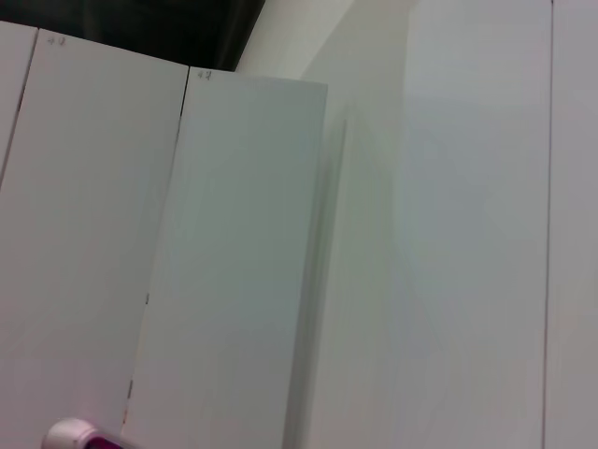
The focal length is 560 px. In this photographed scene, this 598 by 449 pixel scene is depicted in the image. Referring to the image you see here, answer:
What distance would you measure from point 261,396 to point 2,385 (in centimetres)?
58.4

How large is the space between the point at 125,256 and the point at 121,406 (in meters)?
0.350

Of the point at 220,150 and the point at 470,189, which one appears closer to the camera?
the point at 470,189

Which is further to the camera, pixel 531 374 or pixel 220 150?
pixel 220 150

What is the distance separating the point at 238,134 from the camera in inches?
56.75

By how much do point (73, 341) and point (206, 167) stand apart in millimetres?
518

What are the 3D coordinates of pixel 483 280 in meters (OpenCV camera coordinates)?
(0.214, 0.065, 0.683)

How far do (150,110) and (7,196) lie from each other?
0.394 meters

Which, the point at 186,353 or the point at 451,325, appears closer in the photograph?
the point at 451,325

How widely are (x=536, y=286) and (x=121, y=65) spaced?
4.008ft

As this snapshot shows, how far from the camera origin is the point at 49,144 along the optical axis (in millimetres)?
1385

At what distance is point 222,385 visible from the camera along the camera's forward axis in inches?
53.43

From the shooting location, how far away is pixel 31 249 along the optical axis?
1339 millimetres

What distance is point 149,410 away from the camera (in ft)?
4.403

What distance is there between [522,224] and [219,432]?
3.198 feet

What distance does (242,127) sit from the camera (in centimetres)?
144.6

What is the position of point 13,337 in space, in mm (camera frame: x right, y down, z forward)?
(-669, 254, 1310)

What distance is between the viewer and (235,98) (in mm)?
1466

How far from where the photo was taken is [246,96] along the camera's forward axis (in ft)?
4.822

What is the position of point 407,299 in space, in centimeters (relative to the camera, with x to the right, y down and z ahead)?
(15.6, 11.2, 86.0)

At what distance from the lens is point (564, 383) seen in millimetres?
540
